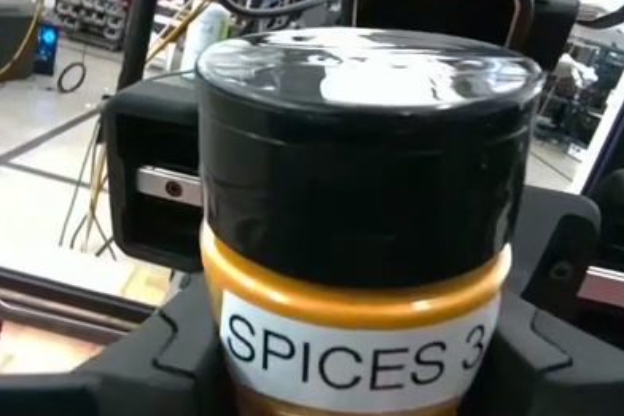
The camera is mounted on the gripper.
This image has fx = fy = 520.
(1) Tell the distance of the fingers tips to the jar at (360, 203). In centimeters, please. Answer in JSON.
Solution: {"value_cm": 5.6}
